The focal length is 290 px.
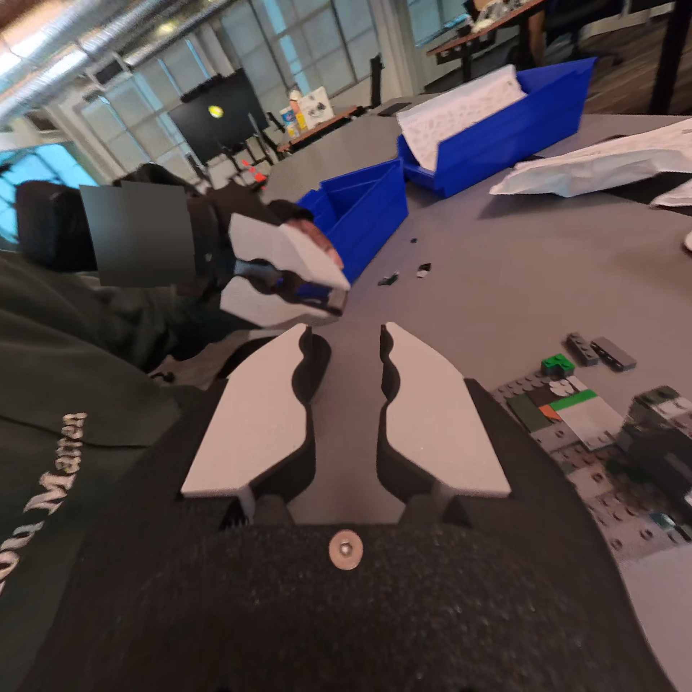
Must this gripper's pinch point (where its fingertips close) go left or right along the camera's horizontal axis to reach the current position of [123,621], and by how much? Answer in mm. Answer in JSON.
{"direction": "left", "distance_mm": 32}

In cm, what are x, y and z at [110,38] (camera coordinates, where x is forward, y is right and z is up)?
(421.6, -341.5, 447.3)

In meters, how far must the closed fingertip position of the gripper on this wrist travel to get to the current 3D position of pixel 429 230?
0.438

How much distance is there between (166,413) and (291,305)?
19.4cm

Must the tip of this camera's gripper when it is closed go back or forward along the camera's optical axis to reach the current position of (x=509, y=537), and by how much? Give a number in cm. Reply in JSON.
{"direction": "back", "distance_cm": 9.0}

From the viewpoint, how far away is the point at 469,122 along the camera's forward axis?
2.036ft

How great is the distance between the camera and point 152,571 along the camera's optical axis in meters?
0.050

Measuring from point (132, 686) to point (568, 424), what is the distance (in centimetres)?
25.6

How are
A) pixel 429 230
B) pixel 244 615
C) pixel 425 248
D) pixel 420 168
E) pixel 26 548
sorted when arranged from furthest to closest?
pixel 420 168 > pixel 429 230 > pixel 425 248 > pixel 26 548 > pixel 244 615

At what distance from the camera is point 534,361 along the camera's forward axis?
0.261 meters

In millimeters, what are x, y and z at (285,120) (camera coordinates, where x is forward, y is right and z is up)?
(2561, -529, 1988)

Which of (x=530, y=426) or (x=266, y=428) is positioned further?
(x=530, y=426)

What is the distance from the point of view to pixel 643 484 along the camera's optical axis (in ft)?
0.571

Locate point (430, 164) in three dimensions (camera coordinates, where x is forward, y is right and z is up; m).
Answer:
(0.617, 0.180, 0.386)

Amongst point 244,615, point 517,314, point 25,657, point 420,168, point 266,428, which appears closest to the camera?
point 244,615

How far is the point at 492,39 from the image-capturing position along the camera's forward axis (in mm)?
2457

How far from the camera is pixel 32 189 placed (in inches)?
5.38

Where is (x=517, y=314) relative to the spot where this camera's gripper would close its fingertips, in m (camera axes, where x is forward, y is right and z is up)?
(0.161, 0.180, 0.024)

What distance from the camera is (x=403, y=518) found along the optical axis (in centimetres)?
5.8

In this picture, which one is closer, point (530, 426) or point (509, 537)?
point (509, 537)

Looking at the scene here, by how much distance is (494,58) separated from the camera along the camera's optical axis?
478.2 cm

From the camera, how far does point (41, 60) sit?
157.82 inches

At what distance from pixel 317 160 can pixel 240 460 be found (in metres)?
1.408

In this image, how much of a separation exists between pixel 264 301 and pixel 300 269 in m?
0.035

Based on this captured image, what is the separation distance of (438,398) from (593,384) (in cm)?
22.0

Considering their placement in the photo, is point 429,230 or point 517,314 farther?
point 429,230
